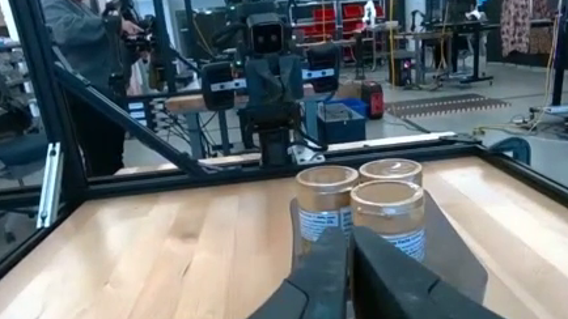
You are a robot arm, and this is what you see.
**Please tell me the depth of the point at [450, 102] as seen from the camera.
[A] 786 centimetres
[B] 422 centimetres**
[B] 422 centimetres

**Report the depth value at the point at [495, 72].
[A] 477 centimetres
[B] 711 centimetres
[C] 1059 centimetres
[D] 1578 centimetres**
[A] 477 centimetres

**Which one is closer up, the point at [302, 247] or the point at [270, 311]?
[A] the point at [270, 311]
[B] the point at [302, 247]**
[A] the point at [270, 311]

